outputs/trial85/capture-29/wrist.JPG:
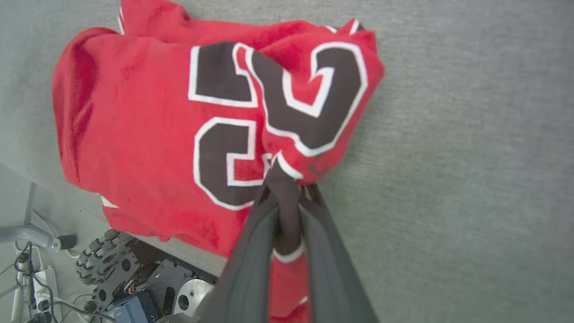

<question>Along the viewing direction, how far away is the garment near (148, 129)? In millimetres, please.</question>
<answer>129 millimetres.</answer>
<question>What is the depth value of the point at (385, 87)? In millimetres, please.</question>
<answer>120 millimetres.</answer>
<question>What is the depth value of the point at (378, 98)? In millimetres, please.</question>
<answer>121 millimetres.</answer>
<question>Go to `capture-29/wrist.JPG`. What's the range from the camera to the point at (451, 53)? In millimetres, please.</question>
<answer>111 millimetres.</answer>
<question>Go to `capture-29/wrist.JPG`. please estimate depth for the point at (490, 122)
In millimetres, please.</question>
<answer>106 millimetres.</answer>
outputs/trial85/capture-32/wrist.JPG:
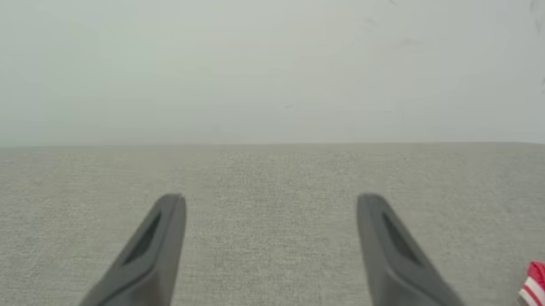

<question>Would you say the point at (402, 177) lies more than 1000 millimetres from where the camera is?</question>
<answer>No.</answer>
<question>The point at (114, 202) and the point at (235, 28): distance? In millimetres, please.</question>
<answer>320 millimetres.</answer>
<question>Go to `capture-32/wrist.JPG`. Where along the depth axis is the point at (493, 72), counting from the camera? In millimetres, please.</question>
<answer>605 millimetres.</answer>
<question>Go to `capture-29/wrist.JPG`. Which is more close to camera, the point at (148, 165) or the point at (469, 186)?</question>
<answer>The point at (469, 186).</answer>
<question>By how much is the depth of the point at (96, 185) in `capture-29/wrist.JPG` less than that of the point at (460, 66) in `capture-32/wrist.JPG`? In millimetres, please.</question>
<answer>447 millimetres.</answer>
